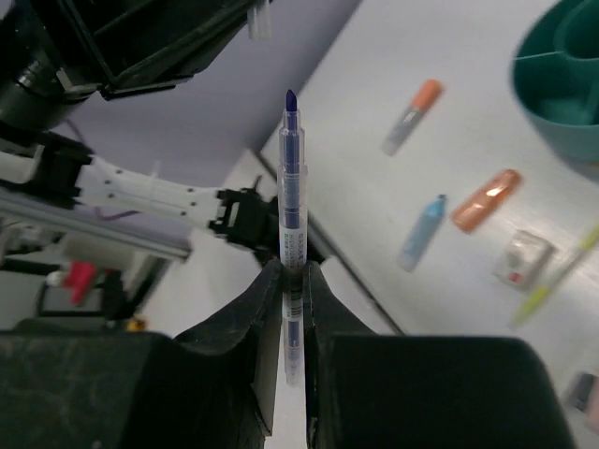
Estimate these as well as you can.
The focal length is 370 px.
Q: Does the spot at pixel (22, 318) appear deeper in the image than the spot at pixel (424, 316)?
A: Yes.
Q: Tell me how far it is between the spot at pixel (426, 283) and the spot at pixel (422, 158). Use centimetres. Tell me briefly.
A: Around 17.2 centimeters, point to point.
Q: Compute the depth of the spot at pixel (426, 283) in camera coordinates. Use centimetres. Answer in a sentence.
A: I'd estimate 43.9 centimeters.
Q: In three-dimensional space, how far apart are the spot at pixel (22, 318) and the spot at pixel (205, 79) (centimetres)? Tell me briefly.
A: Close to 235.5 centimeters.
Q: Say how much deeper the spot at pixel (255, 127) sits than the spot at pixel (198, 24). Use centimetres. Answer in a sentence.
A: The gap is 66.4 centimeters.
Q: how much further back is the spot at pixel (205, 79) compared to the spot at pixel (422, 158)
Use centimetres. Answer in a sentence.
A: The spot at pixel (205, 79) is 22.0 centimeters farther back.
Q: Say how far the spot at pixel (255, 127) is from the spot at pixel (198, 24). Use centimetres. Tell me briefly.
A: approx 68.0 centimeters
